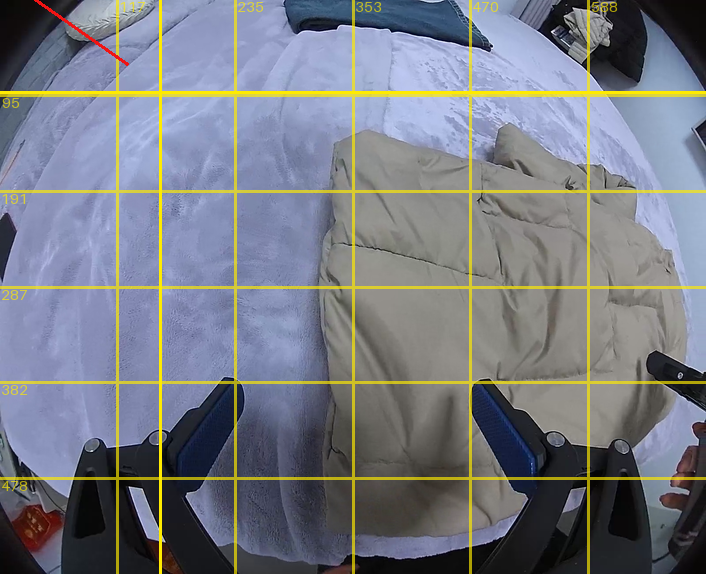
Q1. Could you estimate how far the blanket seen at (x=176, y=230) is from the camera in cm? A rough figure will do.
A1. It's about 19cm away.

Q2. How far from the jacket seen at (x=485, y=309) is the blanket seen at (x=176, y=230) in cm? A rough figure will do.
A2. Looks like 24cm.

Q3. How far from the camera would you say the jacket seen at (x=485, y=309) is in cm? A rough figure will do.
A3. The depth is 14cm.

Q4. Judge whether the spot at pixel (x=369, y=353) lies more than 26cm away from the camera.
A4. No.

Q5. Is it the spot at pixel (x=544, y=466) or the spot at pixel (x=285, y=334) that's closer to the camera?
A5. The spot at pixel (x=544, y=466), I think.

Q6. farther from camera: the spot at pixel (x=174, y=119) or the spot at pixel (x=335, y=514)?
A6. Farther: the spot at pixel (x=174, y=119)

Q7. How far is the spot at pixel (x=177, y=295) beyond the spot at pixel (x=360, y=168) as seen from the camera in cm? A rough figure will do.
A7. The gap is 3cm.

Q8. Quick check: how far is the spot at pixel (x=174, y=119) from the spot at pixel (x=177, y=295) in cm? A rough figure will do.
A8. They're about 22cm apart.

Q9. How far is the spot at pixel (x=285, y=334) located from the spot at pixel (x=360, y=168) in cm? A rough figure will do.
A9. Roughly 12cm in a straight line.

